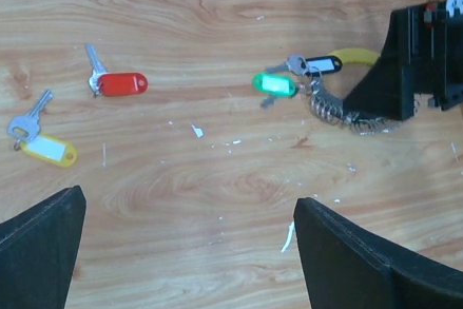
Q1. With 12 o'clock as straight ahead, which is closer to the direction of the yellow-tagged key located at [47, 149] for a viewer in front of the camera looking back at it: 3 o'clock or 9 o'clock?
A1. 3 o'clock

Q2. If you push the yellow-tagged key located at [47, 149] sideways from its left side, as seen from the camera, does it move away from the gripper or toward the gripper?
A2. toward the gripper

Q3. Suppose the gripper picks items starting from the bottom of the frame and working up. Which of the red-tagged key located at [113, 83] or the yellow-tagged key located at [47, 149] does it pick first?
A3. the yellow-tagged key

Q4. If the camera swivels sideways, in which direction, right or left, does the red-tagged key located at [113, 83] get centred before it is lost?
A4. left

